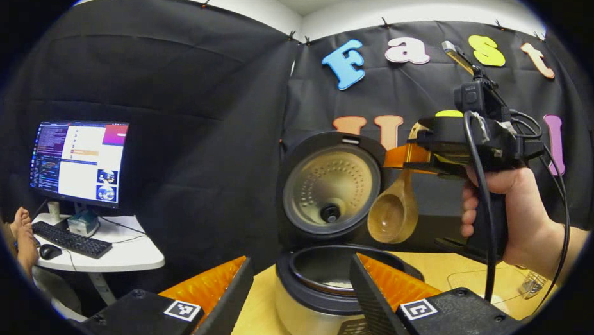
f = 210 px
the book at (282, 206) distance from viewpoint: Book not visible.
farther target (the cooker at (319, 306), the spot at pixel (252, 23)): The spot at pixel (252, 23).
